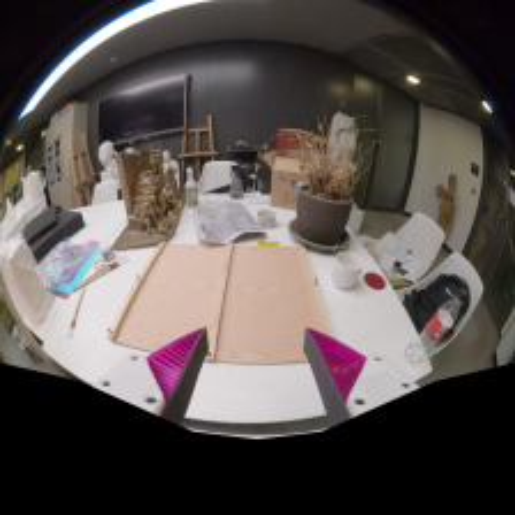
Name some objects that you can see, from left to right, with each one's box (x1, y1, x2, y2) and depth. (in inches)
- white chair: [92, 179, 117, 205], 61.7 in
- wooden board: [110, 244, 331, 366], 20.9 in
- brown relief sculpture: [115, 152, 184, 251], 29.5 in
- glass bottle: [184, 168, 198, 207], 38.4 in
- newspaper: [195, 202, 264, 244], 35.6 in
- white chair: [198, 161, 237, 195], 74.0 in
- cardboard box: [271, 156, 306, 209], 37.7 in
- white mug: [331, 251, 363, 290], 24.1 in
- white chair: [359, 212, 446, 278], 44.5 in
- red round coaster: [363, 274, 386, 290], 24.3 in

